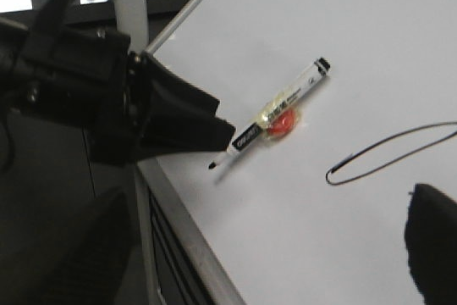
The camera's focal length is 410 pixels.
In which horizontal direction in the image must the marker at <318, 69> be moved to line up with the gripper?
left
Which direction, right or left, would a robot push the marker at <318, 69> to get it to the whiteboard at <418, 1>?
right
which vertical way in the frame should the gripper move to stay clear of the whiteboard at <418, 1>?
down
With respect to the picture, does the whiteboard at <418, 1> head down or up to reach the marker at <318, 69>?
down
